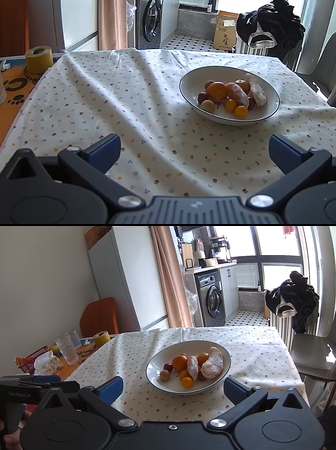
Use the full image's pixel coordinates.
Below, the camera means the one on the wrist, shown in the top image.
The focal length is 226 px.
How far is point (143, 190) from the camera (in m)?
0.278
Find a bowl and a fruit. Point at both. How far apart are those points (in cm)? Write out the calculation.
Bowl: at (271, 99), depth ≈ 46.9 cm
Fruit: at (230, 95), depth ≈ 46.2 cm
Gap across the image ≈ 9.3 cm
Depth gap = 46.9 − 46.2 = 0.7 cm
Distance = √(gap across the image² + depth gap²) = √(9.3² + 0.7²) = 9.3 cm
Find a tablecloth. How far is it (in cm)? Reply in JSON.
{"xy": [137, 109], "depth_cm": 43.3}
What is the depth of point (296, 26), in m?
1.302
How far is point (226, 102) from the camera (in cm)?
44.7
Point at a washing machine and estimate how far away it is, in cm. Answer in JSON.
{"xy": [149, 18], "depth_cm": 200.4}
